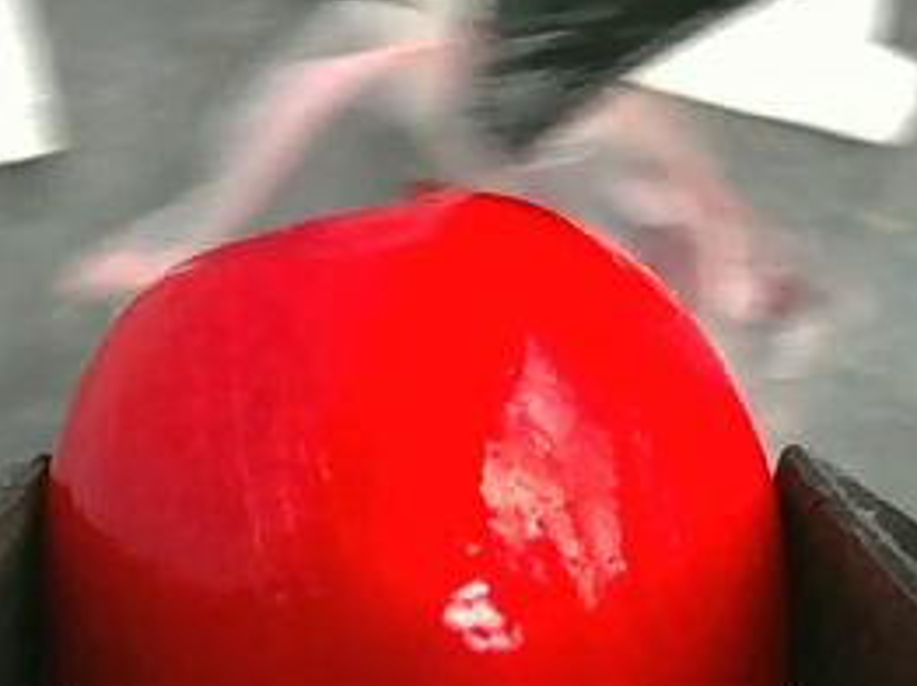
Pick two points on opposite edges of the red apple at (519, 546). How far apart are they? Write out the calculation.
Actual size ≈ 6.9 cm
Endpoints: (49, 588), (778, 524)
Apparent size = sqrt((778 - 49)^2 + (588 - 524)^2) = 732 px
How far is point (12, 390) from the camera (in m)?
0.48
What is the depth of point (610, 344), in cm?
12.5
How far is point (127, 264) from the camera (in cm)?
51.0
